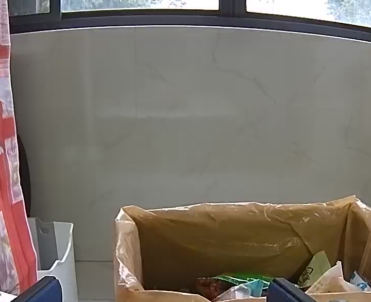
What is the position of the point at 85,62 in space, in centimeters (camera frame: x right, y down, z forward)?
(-37.8, -34.4, 141.6)

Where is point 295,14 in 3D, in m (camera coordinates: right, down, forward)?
(0.494, -0.613, 1.600)

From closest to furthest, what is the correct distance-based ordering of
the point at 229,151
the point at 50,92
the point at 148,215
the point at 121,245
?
the point at 121,245, the point at 148,215, the point at 50,92, the point at 229,151

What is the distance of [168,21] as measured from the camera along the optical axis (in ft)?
4.950

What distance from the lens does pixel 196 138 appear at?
1536mm

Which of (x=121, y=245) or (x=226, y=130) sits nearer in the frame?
(x=121, y=245)

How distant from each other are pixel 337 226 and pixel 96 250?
52.33 inches

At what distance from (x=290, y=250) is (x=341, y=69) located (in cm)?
127.9

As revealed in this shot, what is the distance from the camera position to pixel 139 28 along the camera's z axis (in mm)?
1410

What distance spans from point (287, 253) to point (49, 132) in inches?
47.94

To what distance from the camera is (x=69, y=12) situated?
59.01 inches

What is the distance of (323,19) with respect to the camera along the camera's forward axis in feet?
5.289

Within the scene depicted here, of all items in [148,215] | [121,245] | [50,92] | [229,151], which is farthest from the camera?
[229,151]

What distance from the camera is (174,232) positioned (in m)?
0.443

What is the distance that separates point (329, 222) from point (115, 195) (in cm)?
119.5

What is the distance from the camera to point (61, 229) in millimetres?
1177

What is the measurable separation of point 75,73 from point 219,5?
2.176 ft

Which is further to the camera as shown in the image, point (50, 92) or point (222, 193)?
point (222, 193)

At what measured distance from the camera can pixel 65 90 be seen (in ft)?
4.698

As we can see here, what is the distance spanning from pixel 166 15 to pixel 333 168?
970mm

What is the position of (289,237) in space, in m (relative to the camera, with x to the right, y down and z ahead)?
(0.131, 0.105, 0.459)

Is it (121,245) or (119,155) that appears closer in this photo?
(121,245)

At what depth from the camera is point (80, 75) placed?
4.677 feet
